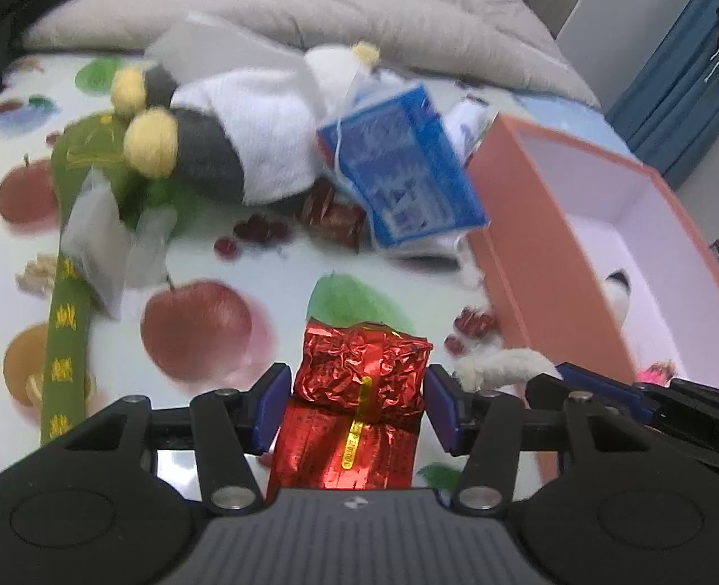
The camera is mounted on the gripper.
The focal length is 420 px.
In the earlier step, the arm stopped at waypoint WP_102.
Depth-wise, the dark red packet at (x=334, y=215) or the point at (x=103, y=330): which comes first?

point at (x=103, y=330)

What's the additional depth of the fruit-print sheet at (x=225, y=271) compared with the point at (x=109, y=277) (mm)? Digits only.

68

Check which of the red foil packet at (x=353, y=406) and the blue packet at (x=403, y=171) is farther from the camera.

blue packet

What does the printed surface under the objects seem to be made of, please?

Fabric

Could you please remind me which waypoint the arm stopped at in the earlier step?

Waypoint WP_102

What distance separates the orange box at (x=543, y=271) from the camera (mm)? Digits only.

331

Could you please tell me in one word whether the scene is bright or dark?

Bright

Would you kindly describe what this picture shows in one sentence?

A dark gripper is positioned around a shiny red packet on a fruit-patterned sheet, with a blue packet, soft toy-like items, a long green item and an open salmon-coloured box nearby.

